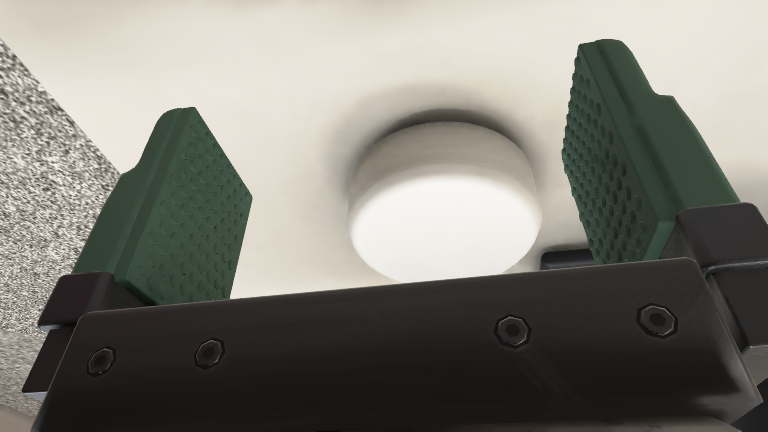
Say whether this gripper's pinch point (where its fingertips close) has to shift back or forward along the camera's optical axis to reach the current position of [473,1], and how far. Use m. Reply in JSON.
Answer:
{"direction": "forward", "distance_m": 0.058}

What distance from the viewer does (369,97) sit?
0.736 feet

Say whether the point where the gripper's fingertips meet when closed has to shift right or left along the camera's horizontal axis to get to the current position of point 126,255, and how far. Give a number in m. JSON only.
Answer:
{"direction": "left", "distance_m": 0.053}

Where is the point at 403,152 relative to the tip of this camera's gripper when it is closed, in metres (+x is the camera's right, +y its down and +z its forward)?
(0.008, -0.007, 0.095)

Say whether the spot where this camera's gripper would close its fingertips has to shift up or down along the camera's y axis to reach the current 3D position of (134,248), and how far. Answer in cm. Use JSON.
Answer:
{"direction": "down", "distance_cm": 3.0}

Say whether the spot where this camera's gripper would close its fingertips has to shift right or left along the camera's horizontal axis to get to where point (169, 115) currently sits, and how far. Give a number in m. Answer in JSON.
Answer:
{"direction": "left", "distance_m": 0.056}

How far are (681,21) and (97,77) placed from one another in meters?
0.258

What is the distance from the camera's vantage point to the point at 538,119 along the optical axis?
0.232 meters

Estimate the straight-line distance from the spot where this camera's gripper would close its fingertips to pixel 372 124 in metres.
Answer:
0.110

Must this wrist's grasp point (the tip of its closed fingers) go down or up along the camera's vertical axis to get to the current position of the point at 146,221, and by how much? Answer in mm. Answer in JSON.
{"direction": "down", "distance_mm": 24}

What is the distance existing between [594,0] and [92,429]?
20.8 centimetres

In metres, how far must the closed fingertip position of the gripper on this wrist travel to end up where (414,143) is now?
0.098

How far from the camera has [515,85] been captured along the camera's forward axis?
0.713ft

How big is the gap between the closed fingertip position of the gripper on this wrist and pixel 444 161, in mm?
89

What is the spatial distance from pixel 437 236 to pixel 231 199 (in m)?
0.133

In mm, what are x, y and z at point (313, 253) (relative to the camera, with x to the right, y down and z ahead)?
(-49, 26, 327)

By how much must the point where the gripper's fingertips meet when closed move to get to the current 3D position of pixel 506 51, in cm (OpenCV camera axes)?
(5.2, -4.9, 7.5)

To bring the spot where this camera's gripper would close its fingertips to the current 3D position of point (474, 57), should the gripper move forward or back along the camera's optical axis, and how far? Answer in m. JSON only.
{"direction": "forward", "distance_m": 0.077}

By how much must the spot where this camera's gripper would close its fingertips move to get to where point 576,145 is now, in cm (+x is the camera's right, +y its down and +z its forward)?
(4.6, 0.6, -1.3)

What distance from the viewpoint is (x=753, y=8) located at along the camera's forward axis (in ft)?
0.614
